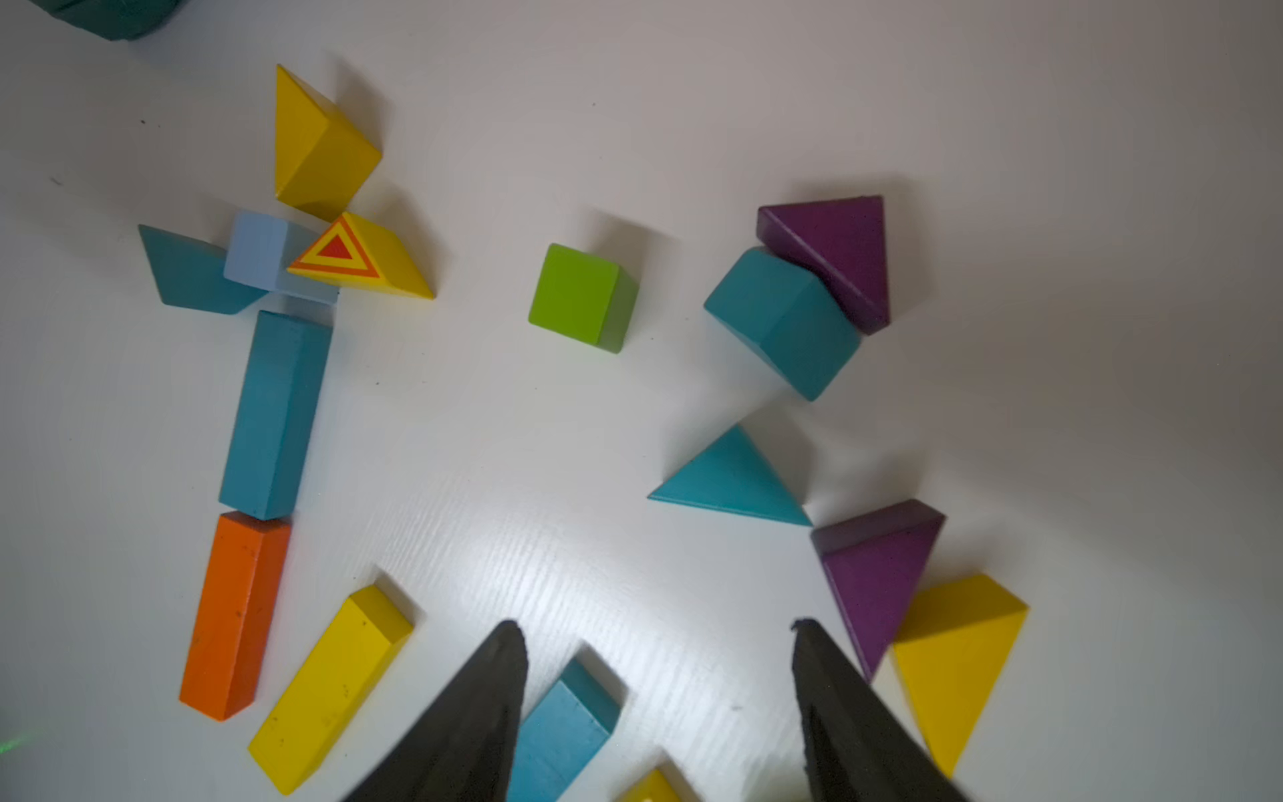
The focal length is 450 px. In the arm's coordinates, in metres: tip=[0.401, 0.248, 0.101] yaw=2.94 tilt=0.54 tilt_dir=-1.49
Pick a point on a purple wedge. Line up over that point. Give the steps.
Purple wedge: at (870, 576)
Where the gripper would land: (688, 540)
Gap right in the image: about 0.060 m
Gap up in the image: about -0.001 m
Image right, in the arm's axes = (cos(yaw), sin(yaw)) = (cos(2.94), sin(2.94)) = (-0.980, 0.200)
Image up, in the arm's axes = (-sin(yaw), cos(yaw)) = (-0.200, -0.980)
Move = gap right * image right + gap up * image up = 0.060 * (-0.980, 0.200) + (-0.001) * (-0.200, -0.980) = (-0.059, 0.013) m
Goal = tip + move = (0.401, 0.248) + (-0.059, 0.013) = (0.342, 0.261) m
Length of the move = sqrt((-0.059)^2 + 0.013^2) = 0.060 m
Lined up already (within 0.02 m)? 0.060 >= 0.02, so no
